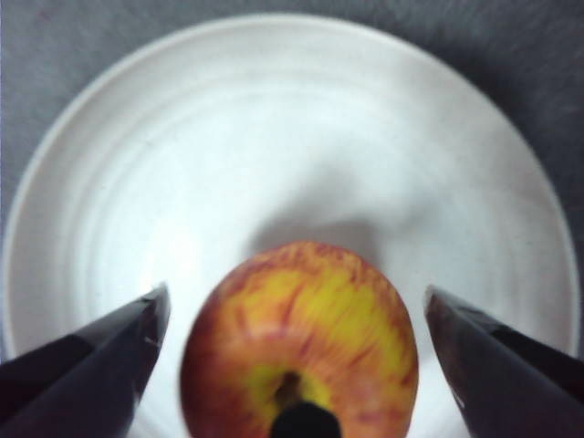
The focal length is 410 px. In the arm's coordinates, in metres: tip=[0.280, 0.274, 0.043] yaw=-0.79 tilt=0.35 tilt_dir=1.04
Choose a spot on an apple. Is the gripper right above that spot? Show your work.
Apple: pixel (301, 350)
Spot straight below the gripper: (299, 297)
Gap right in the picture: about 0.004 m
Gap up in the picture: about -0.004 m
Picture right, in the arm's axes = (cos(yaw), sin(yaw)) = (cos(-0.79), sin(-0.79)) = (0.704, -0.710)
Picture up, in the arm's axes = (-sin(yaw), cos(yaw)) = (0.710, 0.704)
Move = gap right * picture right + gap up * picture up = 0.004 * (0.704, -0.710) + (-0.004) * (0.710, 0.704) = (0.000, -0.006) m
Target = tip + move = (0.280, 0.274) + (0.000, -0.006) = (0.280, 0.268) m
Distance to move = sqrt(0.000^2 + (-0.006)^2) = 0.006 m
Lined up (within 0.02 m)? 0.006 < 0.02, so yes
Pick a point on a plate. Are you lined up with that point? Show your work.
Plate: pixel (275, 137)
Spot straight below the gripper: (299, 297)
Gap right in the picture: about -0.012 m
Gap up in the picture: about 0.056 m
Picture right, in the arm's axes = (cos(yaw), sin(yaw)) = (cos(-0.79), sin(-0.79)) = (0.704, -0.710)
Picture up, in the arm's axes = (-sin(yaw), cos(yaw)) = (0.710, 0.704)
Move = gap right * picture right + gap up * picture up = -0.012 * (0.704, -0.710) + 0.056 * (0.710, 0.704) = (0.031, 0.048) m
Target = tip + move = (0.280, 0.274) + (0.031, 0.048) = (0.311, 0.322) m
Distance to move = sqrt(0.031^2 + 0.048^2) = 0.057 m
Lined up (within 0.02 m)? 0.057 >= 0.02, so no
